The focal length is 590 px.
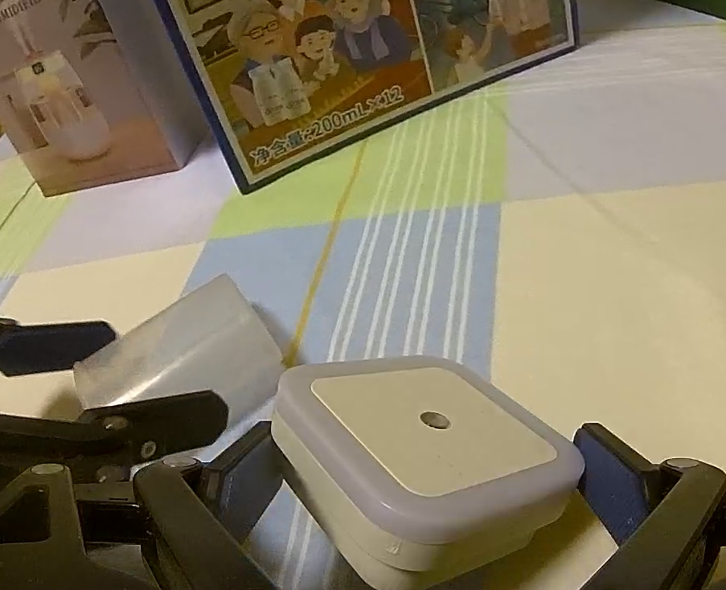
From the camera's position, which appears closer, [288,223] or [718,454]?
[718,454]

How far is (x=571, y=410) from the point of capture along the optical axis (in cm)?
17.5

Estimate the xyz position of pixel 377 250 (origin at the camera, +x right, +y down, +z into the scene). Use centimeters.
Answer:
(0.6, -1.9, 25.2)

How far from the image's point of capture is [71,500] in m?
0.077

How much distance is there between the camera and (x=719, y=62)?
284 millimetres

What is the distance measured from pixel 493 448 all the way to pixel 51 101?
34.1cm

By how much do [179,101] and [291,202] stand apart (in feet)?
0.372

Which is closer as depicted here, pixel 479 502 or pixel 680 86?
pixel 479 502

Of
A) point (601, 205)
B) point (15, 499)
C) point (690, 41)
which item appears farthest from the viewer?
point (690, 41)

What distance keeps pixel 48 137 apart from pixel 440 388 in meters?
0.335

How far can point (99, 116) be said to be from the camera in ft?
1.084

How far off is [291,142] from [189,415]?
0.567ft

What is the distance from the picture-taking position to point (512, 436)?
0.120 metres

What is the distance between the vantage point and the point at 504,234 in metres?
0.237

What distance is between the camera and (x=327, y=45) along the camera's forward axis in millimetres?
276

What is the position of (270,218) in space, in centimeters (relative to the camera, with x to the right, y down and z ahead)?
(-4.5, -3.7, 28.9)

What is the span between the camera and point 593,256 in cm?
21.5

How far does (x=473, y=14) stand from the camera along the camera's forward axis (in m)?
0.292

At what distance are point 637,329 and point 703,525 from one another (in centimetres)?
12.7

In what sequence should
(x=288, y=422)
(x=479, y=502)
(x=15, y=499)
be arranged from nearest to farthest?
(x=15, y=499)
(x=479, y=502)
(x=288, y=422)

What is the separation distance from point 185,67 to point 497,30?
6.59 inches

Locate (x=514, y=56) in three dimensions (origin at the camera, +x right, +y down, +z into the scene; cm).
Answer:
(8.4, -13.6, 31.7)
